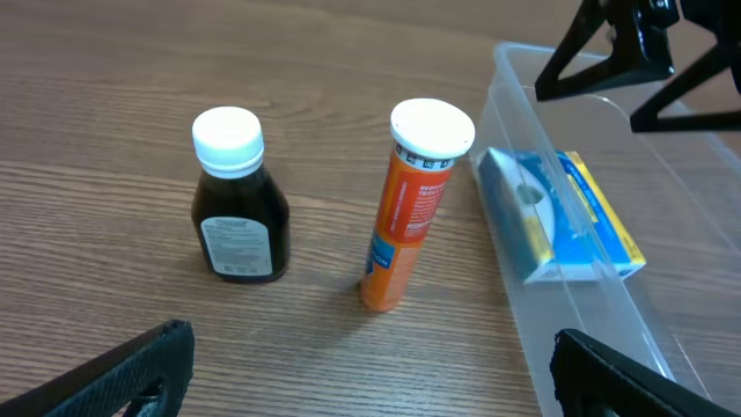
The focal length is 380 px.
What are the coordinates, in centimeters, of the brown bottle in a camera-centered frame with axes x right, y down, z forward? (-6.5, -0.2, 18.6)
